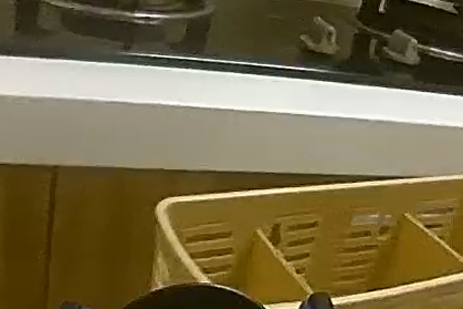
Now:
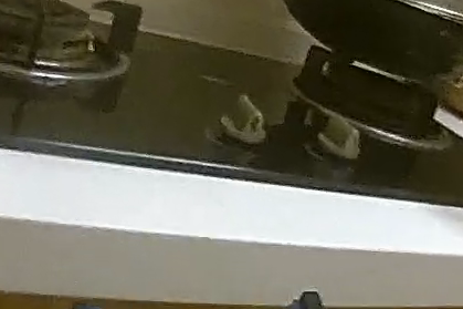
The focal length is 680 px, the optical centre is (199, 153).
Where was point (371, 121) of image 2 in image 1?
[428, 41]
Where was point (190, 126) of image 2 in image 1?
[274, 45]
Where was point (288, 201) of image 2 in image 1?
[363, 93]
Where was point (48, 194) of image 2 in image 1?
[169, 89]
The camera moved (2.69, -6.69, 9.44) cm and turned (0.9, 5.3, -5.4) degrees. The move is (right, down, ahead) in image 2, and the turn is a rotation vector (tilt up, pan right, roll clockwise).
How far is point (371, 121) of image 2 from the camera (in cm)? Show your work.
In image 1: (428, 41)
Lens distortion: too large to triangulate
Depth ~ 74.0 cm
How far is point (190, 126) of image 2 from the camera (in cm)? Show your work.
In image 1: (274, 45)
Lens distortion: small
Without the rotation = (274, 45) rotated by (-0.9, -5.3, 5.4) degrees = (220, 61)
Disparity in y = 61 - 126 = -65 px
Pixels from centre = 61 - 153 = -92 px
Depth = (focal length * move down - pixels from centre * move ahead) / disparity = (680 * (-6.69) - (-92) * 9.44) / (-65) = (-4549.2 - (-868.48)) / (-65) = -3680.72 / (-65) = 56.6 cm
